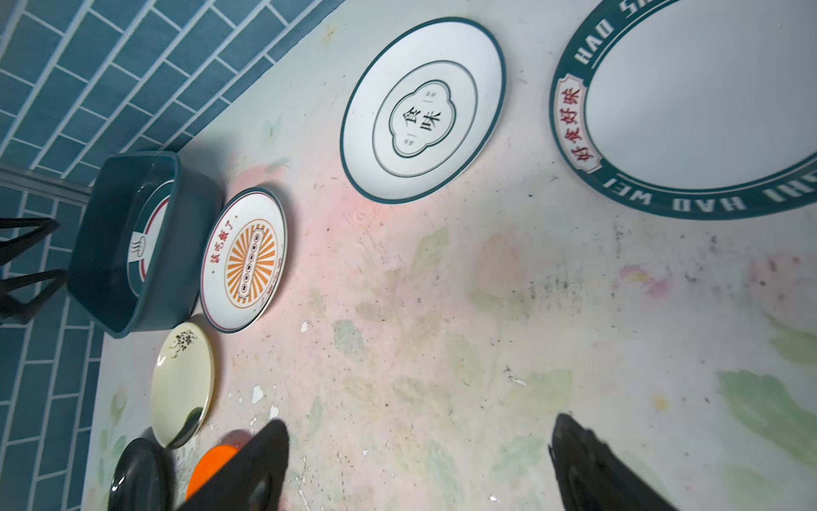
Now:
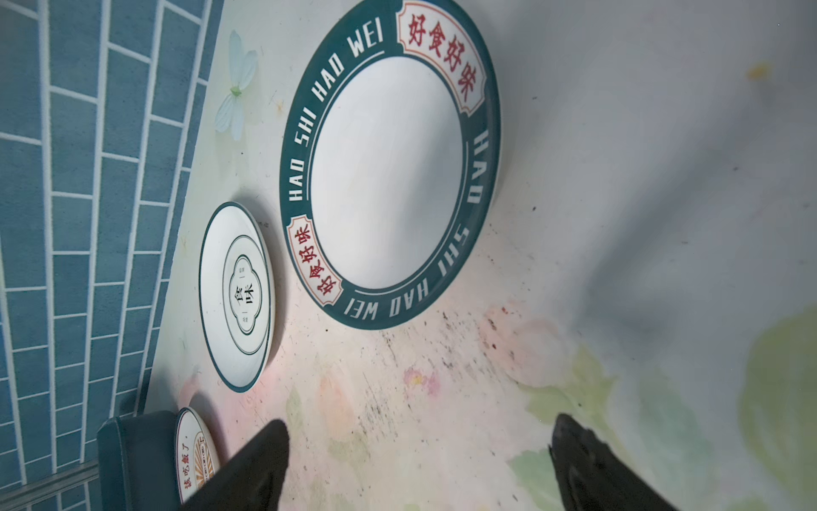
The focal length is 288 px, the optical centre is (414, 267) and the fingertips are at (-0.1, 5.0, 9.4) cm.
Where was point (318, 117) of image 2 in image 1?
out of view
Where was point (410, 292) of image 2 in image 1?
[707, 201]
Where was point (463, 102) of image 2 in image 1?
out of view
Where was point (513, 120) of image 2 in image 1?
out of view
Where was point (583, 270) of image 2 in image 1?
out of view
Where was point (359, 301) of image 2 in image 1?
[623, 184]
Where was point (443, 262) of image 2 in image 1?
[776, 191]
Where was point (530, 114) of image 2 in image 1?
out of view
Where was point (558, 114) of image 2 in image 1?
out of view
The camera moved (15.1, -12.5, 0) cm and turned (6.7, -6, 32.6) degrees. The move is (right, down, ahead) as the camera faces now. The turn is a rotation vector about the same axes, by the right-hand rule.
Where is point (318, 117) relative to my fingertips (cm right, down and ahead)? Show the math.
Same point in image 1: out of view, so can't triangulate
Depth by eye ≈ 21.6 cm
Right of the camera ≈ -7.2 cm
Down from the camera ≈ -10.6 cm
Offset = (right, down, depth) - fingertips = (-7.2, -10.6, 21.6) - (-0.1, 5.0, 9.4) = (-7.1, -15.6, 12.2) cm
Would the fingertips close on that exact spot? no
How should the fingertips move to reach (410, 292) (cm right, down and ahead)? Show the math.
Same point in image 1: (707, 201)
Lens distortion: small
Without the rotation = (707, 201) rotated by (-6.7, 6, -32.6) degrees = (675, 67)
Shift in x = 675 - 410 = 265 px
Pixels from centre = 675 - 414 = 261 px
Depth = (focal length · move right - pixels from centre · move ahead) / shift = (288 · 15.1 - 261 · 0) / 265 = (4348.8 - 0) / 265 = 4348.8 / 265 = 16.4 cm
Right of the camera = (x - centre x) · depth / focal length = (410 - 414) · 16.4 / 288 = -0.2 cm
Down from the camera = (y - centre y) · depth / focal length = (292 - 267) · 16.4 / 288 = 1.4 cm
Offset = (right, down, depth) - fingertips = (-0.2, 1.4, 16.4) - (-0.1, 5.0, 9.4) = (-0.1, -3.6, 7.0) cm
Would the fingertips close on that exact spot? no
